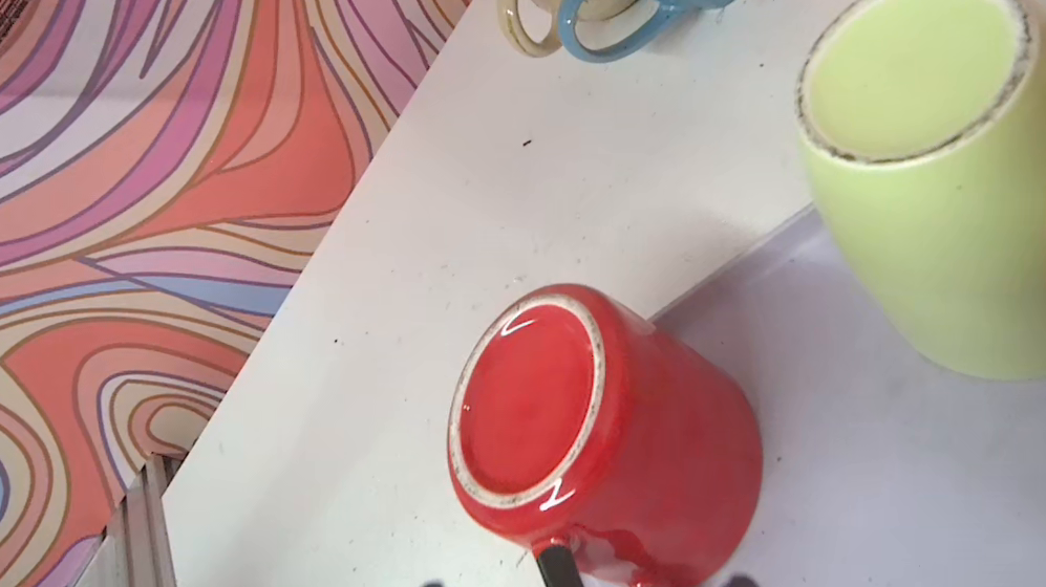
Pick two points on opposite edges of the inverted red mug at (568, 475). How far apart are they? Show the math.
Physical size ≈ 10.9 cm
Edges: (450, 423), (734, 550)
Size in the image = √((734 − 450)² + (550 − 423)²) = 311 px
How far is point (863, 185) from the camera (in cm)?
17.4
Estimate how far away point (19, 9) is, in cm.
49.5
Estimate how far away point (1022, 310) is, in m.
0.189
